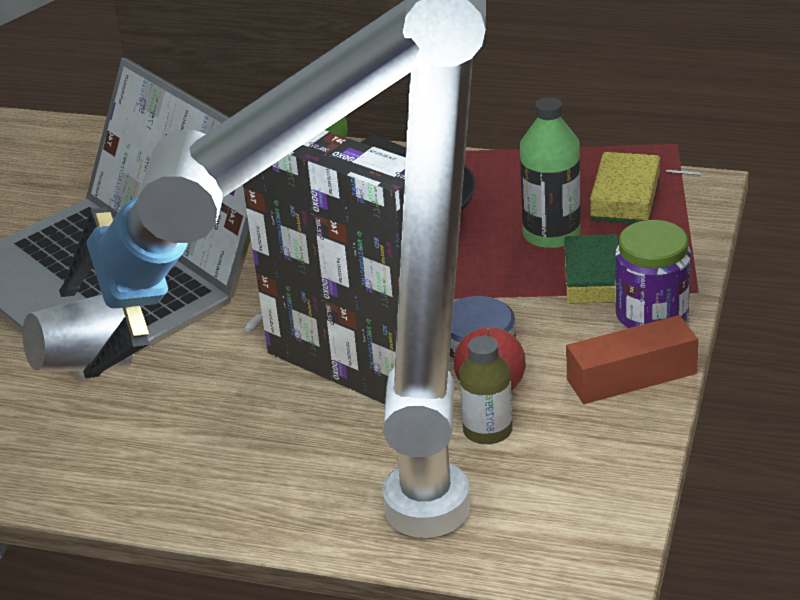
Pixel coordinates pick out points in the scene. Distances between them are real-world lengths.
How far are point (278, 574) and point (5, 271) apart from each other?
2.046 ft

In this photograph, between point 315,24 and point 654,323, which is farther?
point 315,24

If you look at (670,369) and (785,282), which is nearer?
(670,369)

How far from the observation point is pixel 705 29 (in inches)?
163.21

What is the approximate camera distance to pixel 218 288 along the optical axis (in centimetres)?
202.2

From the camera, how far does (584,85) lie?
13.027 ft

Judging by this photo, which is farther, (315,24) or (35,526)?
(315,24)

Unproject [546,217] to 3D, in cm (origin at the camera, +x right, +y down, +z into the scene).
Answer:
(17.3, -9.7, 203.7)

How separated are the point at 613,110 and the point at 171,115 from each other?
195.4cm

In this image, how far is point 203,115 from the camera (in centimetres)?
203.9

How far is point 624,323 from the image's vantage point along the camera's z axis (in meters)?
1.919

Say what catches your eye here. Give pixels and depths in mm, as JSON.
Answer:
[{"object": "cup", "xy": [70, 335], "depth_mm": 1572}, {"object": "jar", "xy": [652, 273], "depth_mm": 1859}]

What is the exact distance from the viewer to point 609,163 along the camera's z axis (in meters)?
2.141

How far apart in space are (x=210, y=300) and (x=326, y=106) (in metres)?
0.675

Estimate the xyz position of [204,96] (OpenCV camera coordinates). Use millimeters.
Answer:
(-383, -399, 3378)

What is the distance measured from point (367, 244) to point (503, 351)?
0.195 metres

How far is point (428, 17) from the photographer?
1349 mm

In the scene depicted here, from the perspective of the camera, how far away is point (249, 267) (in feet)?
6.805
